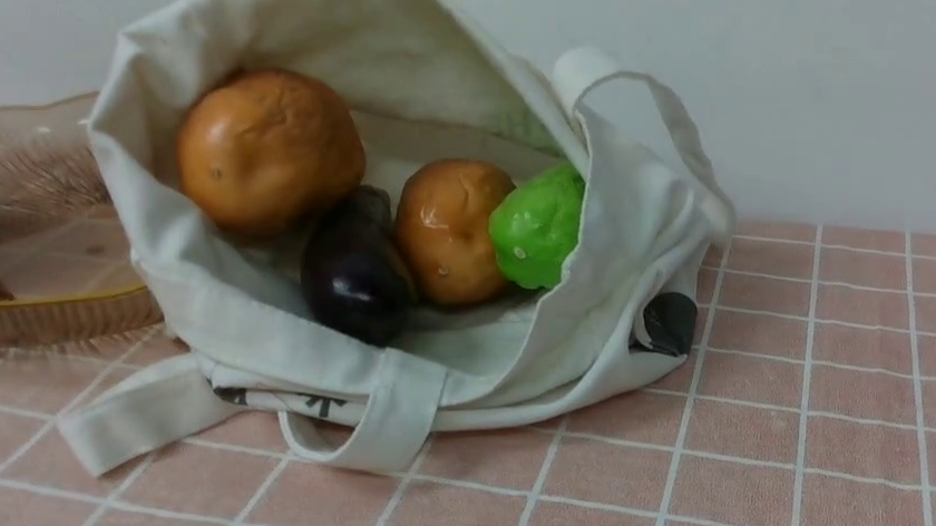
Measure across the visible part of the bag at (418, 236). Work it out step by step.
Physical size ≈ 27.0 cm
Opposite edges: (127, 236), (730, 236)
Apparent size = 730 - 127 = 603 px
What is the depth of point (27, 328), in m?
0.429
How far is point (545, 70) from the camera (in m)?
0.562
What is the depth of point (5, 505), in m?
0.358
